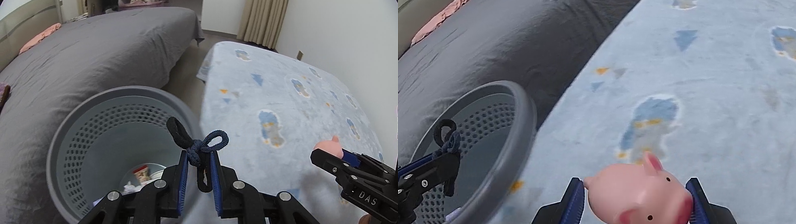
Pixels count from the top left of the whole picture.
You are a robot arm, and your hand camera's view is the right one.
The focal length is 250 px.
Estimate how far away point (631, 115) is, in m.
0.250
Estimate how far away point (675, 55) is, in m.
0.299
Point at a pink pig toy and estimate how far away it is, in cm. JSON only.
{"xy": [641, 205], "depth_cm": 9.4}
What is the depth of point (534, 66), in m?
0.549
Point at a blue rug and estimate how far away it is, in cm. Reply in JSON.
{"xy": [754, 95], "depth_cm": 23.0}
